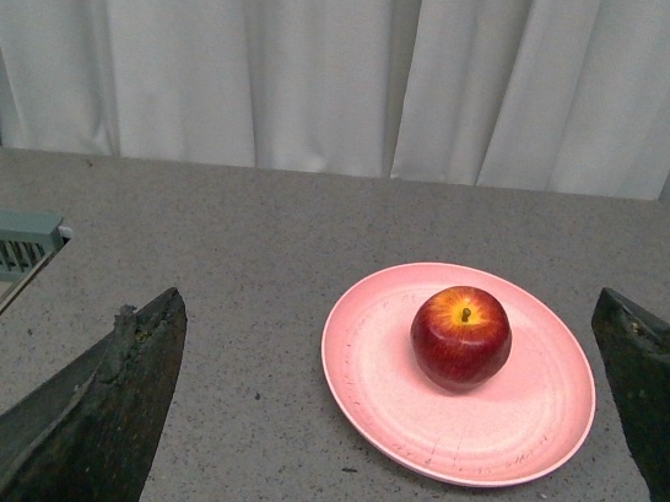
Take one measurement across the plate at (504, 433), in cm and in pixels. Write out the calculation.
Actual size ≈ 22.2 cm
Edge pixels: (331, 311), (585, 438)
Size in the image = sqrt((585 - 331)^2 + (438 - 311)^2) = 284 px
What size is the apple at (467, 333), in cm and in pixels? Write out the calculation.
Actual size ≈ 8.0 cm
Edge pixels: (416, 359), (506, 314)
Size in the image = sqrt((506 - 416)^2 + (359 - 314)^2) = 101 px
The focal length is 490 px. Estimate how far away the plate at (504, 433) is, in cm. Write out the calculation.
Depth = focal length * actual size / size in the image = 490 * 22.2 / 284 = 38.3 cm
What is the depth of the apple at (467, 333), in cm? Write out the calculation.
Depth = focal length * actual size / size in the image = 490 * 8.0 / 101 = 38.8 cm
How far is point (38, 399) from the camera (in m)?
0.068
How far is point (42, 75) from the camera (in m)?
0.678
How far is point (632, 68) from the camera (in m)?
0.609
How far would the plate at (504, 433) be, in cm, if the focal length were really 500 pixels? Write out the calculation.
Depth = focal length * actual size / size in the image = 500 * 22.2 / 284 = 39.1 cm
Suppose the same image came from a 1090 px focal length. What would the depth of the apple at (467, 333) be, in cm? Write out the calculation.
Depth = focal length * actual size / size in the image = 1090 * 8.0 / 101 = 86.3 cm
